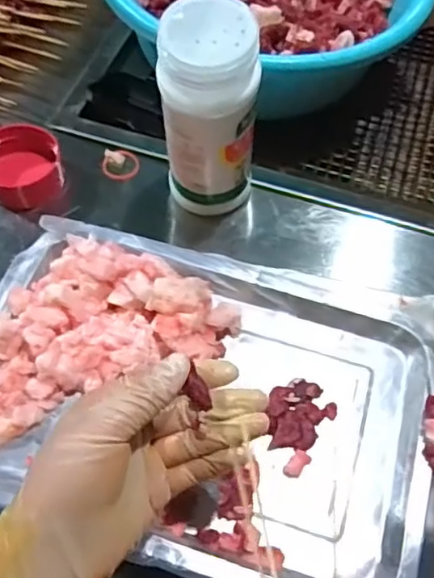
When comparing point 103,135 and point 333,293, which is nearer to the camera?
point 333,293

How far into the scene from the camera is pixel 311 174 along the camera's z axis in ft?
1.731

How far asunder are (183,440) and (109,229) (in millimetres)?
204

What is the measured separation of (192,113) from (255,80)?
44mm

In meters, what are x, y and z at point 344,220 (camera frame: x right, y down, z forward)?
(0.103, -0.055, 0.474)

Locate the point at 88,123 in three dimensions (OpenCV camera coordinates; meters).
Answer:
(-0.114, -0.147, 0.524)

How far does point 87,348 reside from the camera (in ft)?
1.278

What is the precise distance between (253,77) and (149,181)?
159 millimetres

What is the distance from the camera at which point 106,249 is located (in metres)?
0.427

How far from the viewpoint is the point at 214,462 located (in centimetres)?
30.2

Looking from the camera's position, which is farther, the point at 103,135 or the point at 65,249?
the point at 103,135

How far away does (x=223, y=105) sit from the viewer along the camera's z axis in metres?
0.365

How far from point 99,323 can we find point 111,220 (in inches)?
4.18

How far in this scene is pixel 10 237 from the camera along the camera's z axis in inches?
17.97

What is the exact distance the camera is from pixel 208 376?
30.5 centimetres

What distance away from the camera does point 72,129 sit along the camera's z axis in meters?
0.515

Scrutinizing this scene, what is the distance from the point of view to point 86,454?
0.848 feet

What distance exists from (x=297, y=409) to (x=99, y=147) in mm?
281

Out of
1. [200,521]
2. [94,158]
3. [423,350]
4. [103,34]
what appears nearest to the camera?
[200,521]

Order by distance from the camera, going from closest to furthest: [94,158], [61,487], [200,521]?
[61,487] < [200,521] < [94,158]

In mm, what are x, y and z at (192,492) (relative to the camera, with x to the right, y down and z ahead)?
(-15, 127, 361)

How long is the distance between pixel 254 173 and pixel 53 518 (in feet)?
1.049

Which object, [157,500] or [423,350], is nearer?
[157,500]
